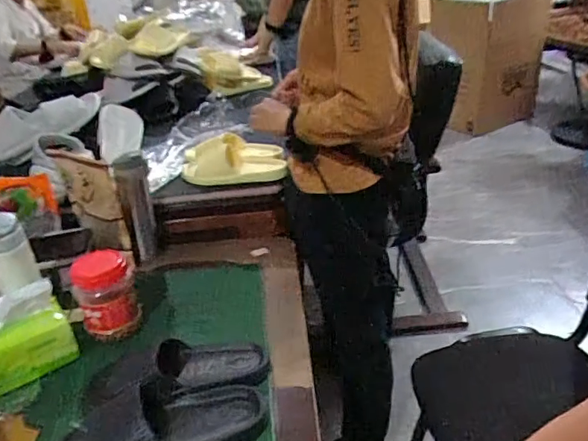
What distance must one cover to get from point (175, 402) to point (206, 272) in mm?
371

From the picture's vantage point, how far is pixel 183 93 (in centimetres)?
171.3

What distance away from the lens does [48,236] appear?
3.517 ft

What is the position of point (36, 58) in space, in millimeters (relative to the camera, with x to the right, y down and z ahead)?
(-1287, -808, 2568)

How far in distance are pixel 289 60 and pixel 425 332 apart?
1.597 m

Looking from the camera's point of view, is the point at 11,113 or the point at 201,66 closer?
the point at 11,113

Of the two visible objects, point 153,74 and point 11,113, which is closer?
point 11,113

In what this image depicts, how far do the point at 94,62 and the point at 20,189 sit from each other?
808 mm

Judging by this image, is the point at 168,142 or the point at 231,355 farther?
the point at 168,142

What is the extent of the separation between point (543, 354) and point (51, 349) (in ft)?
3.327

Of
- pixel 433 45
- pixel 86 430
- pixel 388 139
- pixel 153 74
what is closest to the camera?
pixel 86 430

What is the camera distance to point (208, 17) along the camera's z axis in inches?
106.04

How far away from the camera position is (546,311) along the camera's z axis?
2.099 m

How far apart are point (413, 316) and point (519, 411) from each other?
33.91 inches

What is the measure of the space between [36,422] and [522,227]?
253.8 cm

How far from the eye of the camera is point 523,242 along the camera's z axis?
2573 mm

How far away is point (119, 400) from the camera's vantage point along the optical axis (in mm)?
713

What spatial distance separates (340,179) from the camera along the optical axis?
3.313 feet

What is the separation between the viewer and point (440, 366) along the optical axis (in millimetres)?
1171

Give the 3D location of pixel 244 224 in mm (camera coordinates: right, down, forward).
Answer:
(-114, 8, 1183)

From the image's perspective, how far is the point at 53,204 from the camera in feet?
3.528

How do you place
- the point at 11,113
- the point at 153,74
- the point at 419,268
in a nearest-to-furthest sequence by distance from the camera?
the point at 11,113 → the point at 153,74 → the point at 419,268

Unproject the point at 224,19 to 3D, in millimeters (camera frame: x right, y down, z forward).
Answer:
(-359, -1037, 2660)
